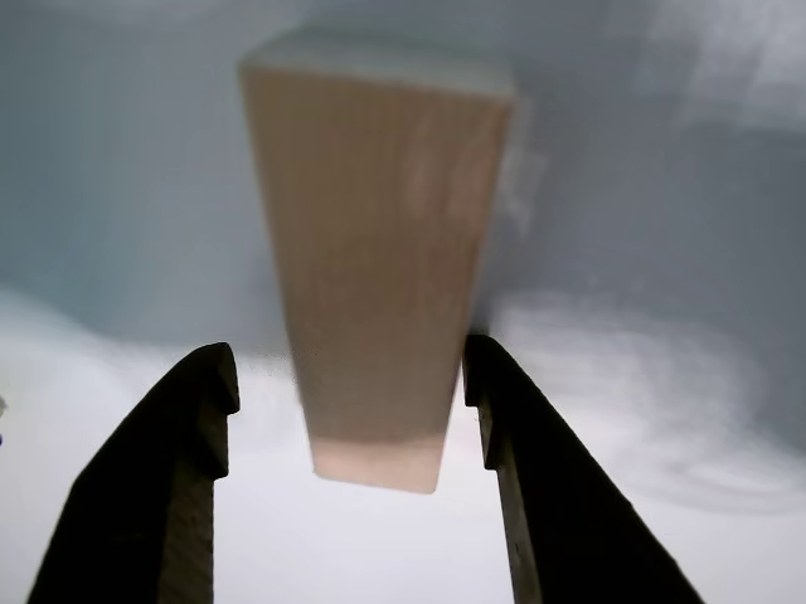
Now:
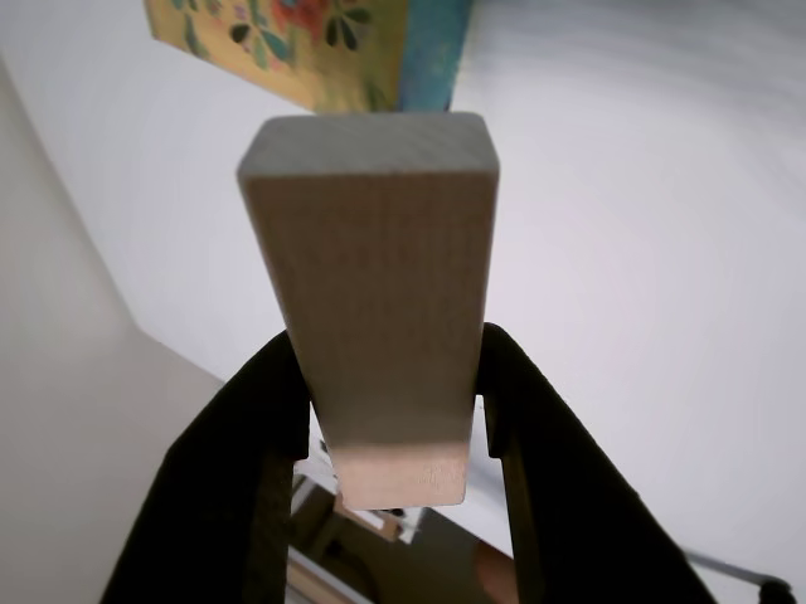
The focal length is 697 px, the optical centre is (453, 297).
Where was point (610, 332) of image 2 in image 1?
[309, 585]
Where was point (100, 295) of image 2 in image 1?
out of view
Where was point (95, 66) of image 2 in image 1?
out of view
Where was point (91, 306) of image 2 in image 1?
out of view
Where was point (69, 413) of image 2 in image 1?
out of view
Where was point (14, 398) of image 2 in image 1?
out of view
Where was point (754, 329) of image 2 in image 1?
[495, 572]
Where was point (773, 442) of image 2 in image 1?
out of view
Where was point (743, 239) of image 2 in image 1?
[437, 490]
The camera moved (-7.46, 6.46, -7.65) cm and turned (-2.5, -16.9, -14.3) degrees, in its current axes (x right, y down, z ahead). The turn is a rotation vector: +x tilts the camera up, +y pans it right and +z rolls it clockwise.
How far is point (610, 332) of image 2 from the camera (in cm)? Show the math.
Match in image 1: (309, 585)
Lens distortion: too large to triangulate
Depth ≈ 29.7 cm
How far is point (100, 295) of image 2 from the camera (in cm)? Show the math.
Match in image 1: out of view, so can't triangulate
Depth ≈ 69.2 cm
